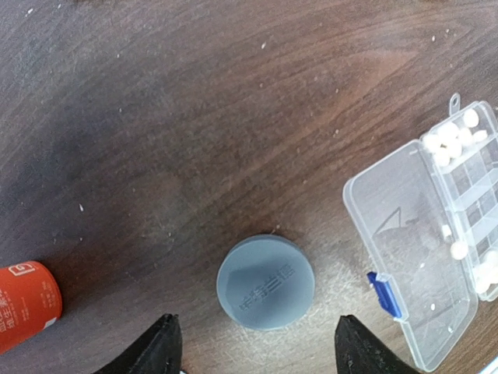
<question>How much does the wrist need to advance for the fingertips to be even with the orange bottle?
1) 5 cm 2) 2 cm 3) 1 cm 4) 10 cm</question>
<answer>2)</answer>
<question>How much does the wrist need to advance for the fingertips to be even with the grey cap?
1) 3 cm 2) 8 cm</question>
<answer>1)</answer>
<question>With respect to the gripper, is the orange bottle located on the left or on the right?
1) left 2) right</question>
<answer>1)</answer>
